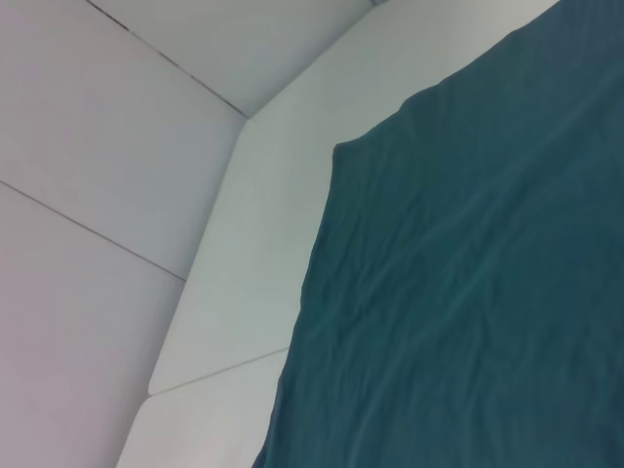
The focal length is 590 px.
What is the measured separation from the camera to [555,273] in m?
0.40

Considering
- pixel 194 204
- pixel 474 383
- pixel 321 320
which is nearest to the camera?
pixel 474 383

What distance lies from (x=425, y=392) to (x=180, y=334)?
55.2cm

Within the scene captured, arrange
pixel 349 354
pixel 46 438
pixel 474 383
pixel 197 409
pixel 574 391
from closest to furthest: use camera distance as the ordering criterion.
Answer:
pixel 574 391 < pixel 474 383 < pixel 349 354 < pixel 197 409 < pixel 46 438

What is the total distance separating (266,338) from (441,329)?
274 mm

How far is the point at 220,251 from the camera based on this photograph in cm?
95.8

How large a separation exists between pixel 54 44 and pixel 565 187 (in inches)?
34.39

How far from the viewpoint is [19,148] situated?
911mm

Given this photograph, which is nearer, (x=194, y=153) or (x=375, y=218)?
(x=375, y=218)

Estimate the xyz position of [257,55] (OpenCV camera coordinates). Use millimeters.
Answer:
(-109, -329, 1077)

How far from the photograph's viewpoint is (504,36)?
0.61 m

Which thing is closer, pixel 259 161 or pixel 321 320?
pixel 321 320

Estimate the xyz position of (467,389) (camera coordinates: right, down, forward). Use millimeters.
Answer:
(103, 106, 411)

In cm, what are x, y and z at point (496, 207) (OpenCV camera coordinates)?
(14.6, -2.4, 48.3)

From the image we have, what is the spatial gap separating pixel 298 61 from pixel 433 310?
2.356 feet

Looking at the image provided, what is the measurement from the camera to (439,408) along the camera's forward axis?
42.3 cm

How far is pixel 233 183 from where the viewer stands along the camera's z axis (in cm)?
109.0

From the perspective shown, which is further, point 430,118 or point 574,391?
point 430,118

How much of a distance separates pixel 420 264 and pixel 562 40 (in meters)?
0.23

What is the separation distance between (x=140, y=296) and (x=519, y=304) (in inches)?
28.00

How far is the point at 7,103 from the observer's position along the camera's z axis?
0.91 meters

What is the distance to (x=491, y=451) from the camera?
37.1 cm

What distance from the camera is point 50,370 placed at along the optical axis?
85.9 centimetres
